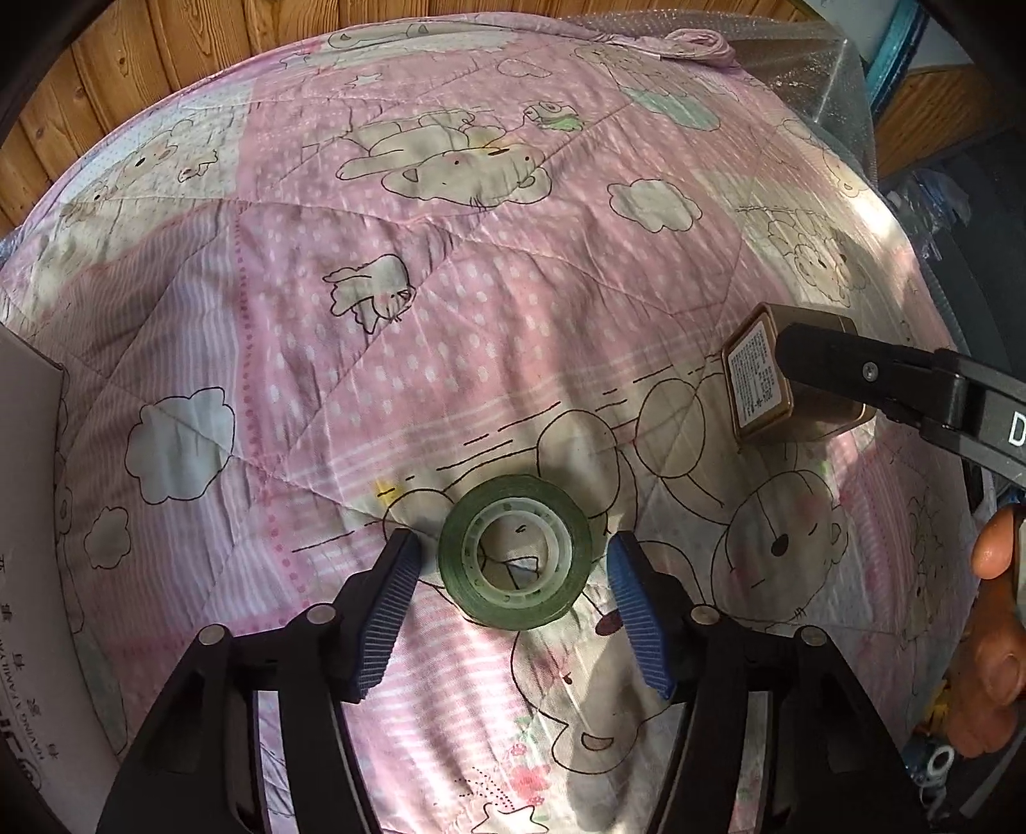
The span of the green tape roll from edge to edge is 49 mm.
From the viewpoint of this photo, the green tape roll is 115 mm away.
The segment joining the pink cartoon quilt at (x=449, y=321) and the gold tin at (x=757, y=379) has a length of 120 mm.
